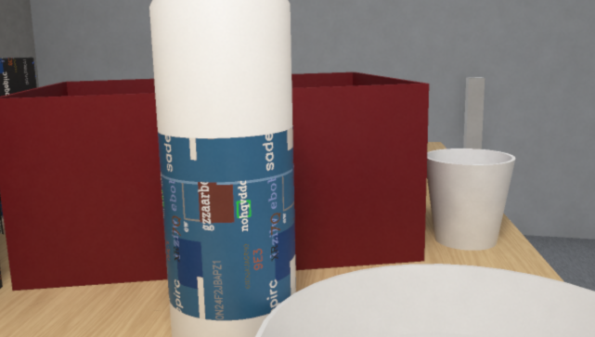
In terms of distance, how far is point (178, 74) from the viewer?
0.326m

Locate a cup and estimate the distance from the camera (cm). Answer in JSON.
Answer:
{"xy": [468, 195], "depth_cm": 56.1}

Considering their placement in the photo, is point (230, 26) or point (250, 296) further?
point (250, 296)

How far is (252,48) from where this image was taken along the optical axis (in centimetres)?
32.4

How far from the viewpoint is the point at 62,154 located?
1.568 ft

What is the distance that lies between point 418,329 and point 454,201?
0.628 feet

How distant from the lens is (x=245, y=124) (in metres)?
0.330

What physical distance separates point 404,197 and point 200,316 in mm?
251

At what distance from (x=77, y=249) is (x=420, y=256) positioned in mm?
318

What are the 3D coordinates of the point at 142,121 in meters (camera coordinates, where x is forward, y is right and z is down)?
(0.483, -0.134, -0.041)

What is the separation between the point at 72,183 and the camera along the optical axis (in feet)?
1.588

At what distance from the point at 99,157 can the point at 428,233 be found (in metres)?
0.358

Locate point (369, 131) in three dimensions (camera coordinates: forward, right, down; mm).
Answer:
(517, 66, -34)

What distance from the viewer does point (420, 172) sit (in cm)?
53.3

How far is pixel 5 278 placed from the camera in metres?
0.521

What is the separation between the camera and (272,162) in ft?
1.132
